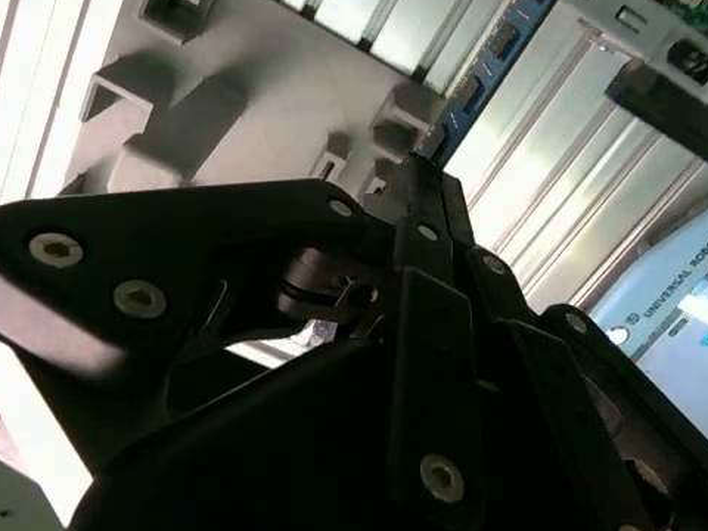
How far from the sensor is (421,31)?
35.4 cm

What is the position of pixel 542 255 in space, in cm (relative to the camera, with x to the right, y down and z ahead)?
(14.1, -0.7, 43.3)

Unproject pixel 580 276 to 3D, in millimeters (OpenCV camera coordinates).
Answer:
(174, 8, 441)

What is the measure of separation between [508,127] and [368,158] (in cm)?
9.6

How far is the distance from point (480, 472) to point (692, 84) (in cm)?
18.7

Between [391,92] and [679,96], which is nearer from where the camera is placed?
[679,96]

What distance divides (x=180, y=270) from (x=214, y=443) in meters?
0.027

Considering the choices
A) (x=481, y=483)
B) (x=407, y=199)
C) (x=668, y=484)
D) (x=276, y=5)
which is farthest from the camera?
(x=276, y=5)

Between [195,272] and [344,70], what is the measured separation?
0.306m

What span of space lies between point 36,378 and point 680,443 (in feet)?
0.328

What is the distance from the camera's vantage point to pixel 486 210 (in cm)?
41.6

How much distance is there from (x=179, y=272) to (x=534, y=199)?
0.364 meters

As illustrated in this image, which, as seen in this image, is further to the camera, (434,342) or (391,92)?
(391,92)

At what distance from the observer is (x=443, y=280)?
109 mm

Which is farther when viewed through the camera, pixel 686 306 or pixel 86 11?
pixel 686 306

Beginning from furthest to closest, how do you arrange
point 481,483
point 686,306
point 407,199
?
point 686,306 → point 407,199 → point 481,483

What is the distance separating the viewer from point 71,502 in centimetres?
7.0

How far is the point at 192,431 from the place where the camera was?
0.222 ft

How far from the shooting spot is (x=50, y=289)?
0.235 feet

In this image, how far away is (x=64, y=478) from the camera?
0.231 ft

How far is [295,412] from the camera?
75 millimetres

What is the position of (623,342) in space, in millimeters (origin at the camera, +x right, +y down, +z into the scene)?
(199, 57, 425)

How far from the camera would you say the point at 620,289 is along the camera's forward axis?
1.323ft
